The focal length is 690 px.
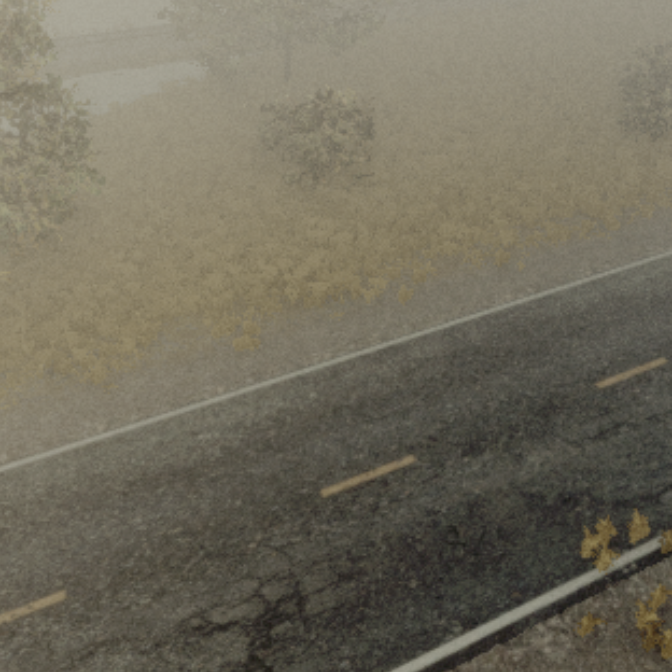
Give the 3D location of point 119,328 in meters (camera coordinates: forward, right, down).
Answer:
(18.96, -5.96, -0.32)

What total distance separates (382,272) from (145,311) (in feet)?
23.9

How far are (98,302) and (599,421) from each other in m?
14.2

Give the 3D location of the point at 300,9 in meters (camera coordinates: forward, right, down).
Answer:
(28.77, -1.59, -14.62)

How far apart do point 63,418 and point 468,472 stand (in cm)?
959

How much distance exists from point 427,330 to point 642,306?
245 inches

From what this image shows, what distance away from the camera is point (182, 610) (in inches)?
525

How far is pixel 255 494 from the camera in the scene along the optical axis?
597 inches

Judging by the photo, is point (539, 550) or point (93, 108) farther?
point (93, 108)

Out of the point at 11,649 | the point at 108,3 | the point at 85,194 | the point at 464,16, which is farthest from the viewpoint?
the point at 108,3

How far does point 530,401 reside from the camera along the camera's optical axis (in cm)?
1713

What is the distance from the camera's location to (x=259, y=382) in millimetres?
17821

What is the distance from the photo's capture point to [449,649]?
42.7ft

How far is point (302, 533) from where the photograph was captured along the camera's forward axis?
1450 cm

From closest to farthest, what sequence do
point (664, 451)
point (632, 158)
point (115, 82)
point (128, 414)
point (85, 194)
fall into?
point (664, 451) < point (128, 414) < point (85, 194) < point (632, 158) < point (115, 82)

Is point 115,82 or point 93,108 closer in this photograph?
point 93,108

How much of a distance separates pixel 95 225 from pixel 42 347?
19.2 ft

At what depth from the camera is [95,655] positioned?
1275 cm

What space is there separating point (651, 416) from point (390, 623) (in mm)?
7958

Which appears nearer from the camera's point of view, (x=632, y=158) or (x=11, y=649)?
(x=11, y=649)

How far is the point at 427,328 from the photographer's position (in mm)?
19376

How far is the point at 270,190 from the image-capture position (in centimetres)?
2488
